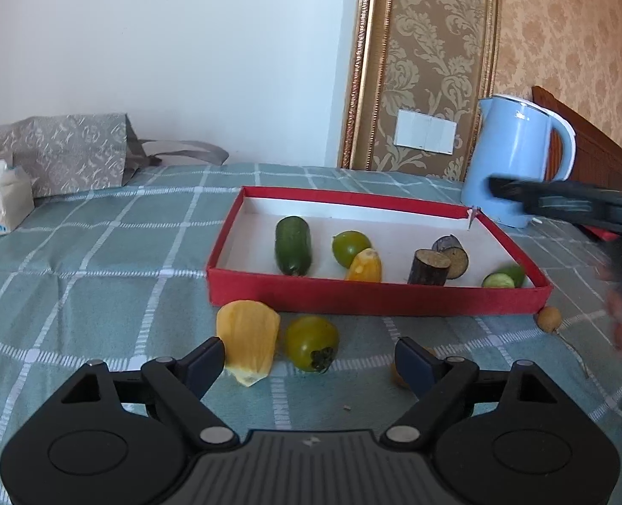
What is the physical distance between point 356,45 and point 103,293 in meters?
0.658

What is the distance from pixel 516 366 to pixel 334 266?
0.220m

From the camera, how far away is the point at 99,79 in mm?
557

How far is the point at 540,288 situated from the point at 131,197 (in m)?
0.511

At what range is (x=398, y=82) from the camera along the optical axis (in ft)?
2.111

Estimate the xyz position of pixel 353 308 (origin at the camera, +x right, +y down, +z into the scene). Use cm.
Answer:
(3.2, 4.2, 23.5)

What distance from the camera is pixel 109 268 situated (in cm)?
25.2

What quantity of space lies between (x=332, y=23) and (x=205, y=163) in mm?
461

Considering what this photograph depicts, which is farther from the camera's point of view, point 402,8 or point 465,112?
point 465,112

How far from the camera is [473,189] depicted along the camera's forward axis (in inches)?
20.75

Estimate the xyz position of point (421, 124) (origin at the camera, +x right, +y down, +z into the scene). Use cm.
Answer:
(26.8, -31.7, 70.1)

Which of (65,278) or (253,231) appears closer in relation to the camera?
(65,278)

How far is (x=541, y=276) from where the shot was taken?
264 mm

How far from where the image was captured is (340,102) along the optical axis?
2.203ft

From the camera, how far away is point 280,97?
27.18 inches

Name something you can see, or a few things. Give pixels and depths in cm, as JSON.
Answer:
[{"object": "blue kettle", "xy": [514, 162], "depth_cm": 46.2}, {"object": "green tomato", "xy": [312, 343], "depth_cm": 17.3}, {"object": "shallow red tray", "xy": [357, 297], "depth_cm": 22.8}, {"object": "small brown longan", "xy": [550, 319], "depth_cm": 23.2}, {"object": "grey bag", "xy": [64, 153], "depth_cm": 36.8}, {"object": "green fruit", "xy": [348, 246], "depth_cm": 27.9}]

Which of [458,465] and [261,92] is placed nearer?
[458,465]

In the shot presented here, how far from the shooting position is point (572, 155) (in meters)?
0.417
